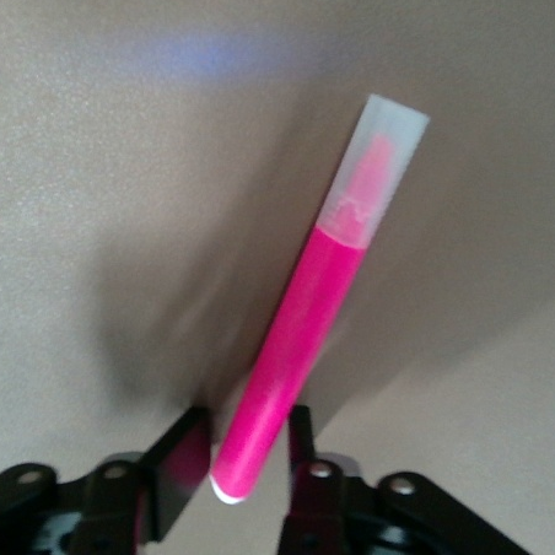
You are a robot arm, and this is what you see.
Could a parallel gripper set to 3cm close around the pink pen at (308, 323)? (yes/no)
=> Yes.
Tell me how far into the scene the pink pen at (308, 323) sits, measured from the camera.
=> About 13.1cm.
